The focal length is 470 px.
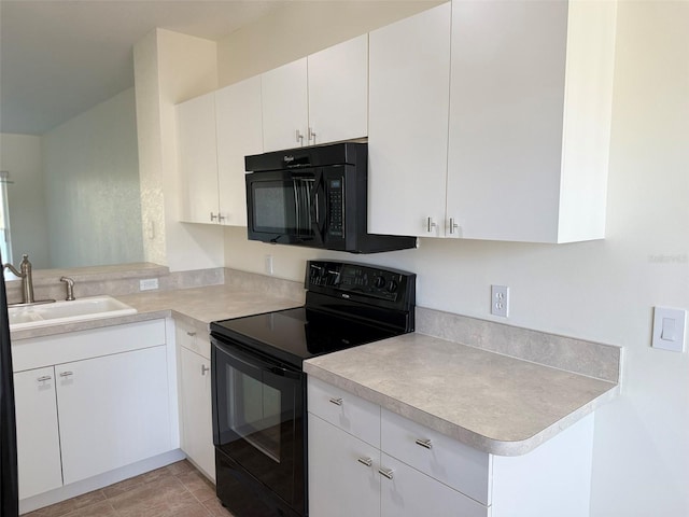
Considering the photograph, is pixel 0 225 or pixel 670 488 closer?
pixel 670 488

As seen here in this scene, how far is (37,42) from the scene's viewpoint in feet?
9.84

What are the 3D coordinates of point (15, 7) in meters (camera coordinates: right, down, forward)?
(-1.70, -1.30, 2.45)

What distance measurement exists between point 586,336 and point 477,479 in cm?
63

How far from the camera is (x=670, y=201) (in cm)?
130

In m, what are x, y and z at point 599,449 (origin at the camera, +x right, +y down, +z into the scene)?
(0.80, 0.60, 1.48)

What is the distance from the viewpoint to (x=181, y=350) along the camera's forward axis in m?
2.50

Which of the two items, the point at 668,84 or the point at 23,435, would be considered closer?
the point at 668,84

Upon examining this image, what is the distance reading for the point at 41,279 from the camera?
2607mm

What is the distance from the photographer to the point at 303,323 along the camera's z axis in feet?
7.02

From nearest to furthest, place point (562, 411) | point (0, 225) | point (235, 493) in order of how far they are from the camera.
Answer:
point (562, 411) → point (235, 493) → point (0, 225)

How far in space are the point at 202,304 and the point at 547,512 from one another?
6.32ft

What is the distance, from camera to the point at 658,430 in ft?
4.47

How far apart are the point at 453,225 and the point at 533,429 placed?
2.06 feet

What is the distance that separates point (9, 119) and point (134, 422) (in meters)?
5.11

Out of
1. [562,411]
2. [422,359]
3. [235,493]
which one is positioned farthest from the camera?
[235,493]

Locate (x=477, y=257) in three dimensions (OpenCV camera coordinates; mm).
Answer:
(494, -2, 1759)

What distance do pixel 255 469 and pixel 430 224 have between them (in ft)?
4.06

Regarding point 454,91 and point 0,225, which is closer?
point 454,91

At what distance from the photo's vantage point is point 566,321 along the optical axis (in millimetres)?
1534

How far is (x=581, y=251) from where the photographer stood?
1.48 m

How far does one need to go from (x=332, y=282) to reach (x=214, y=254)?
1.29m

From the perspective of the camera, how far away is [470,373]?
5.01 ft
